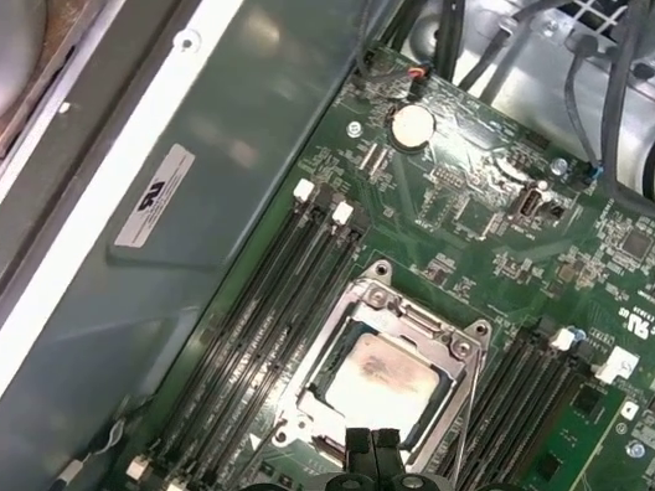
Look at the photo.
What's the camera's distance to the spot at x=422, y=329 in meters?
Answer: 0.23 meters
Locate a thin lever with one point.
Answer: x=467, y=412
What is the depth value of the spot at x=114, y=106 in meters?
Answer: 0.09 meters
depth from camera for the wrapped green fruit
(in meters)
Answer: This image doesn't seem to have a wrapped green fruit in it.
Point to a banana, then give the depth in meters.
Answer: I don't see any banana in this image.
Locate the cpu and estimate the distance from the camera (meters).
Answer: x=378, y=373, 0.23 meters
